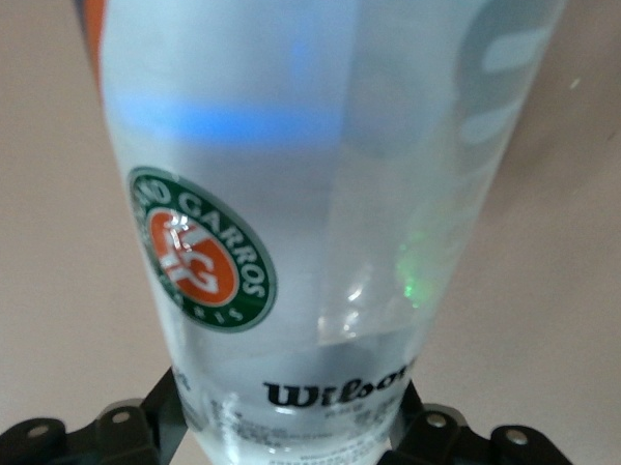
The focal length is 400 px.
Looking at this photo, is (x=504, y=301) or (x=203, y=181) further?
(x=504, y=301)

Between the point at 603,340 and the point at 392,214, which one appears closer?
the point at 392,214

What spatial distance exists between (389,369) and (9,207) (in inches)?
9.76

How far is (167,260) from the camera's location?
0.246 ft

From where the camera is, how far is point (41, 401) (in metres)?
0.382

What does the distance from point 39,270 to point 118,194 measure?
4.14 inches

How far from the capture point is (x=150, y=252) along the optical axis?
8.0 centimetres

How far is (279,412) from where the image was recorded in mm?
91

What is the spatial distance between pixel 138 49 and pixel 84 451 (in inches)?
3.91

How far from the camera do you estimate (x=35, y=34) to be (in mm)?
173

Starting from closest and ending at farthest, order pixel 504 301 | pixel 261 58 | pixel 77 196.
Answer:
1. pixel 261 58
2. pixel 504 301
3. pixel 77 196

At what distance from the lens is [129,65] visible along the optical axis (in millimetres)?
68

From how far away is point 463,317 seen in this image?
0.211 m

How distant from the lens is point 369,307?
0.082m

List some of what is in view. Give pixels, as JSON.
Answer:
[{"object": "clear ball can", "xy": [312, 212]}]

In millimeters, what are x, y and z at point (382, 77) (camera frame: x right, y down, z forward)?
(12, -25, 65)

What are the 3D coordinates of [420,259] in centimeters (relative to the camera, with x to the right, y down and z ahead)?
(2.3, 0.6, 8.4)
